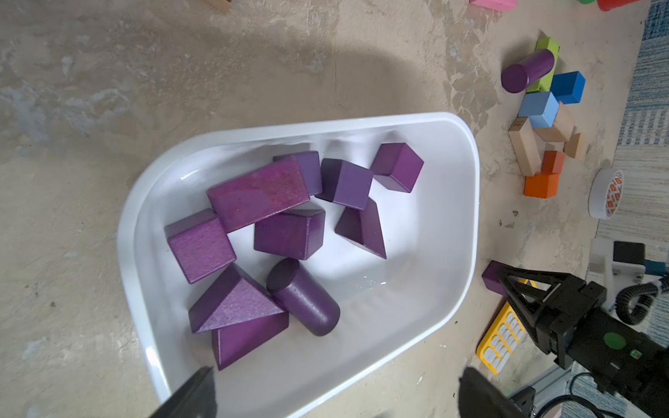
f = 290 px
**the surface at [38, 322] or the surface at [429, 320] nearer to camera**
The surface at [38, 322]

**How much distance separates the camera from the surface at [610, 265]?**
~30.9 cm

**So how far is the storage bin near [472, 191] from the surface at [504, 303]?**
~27.2 cm

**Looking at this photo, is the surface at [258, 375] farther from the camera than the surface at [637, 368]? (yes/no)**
No

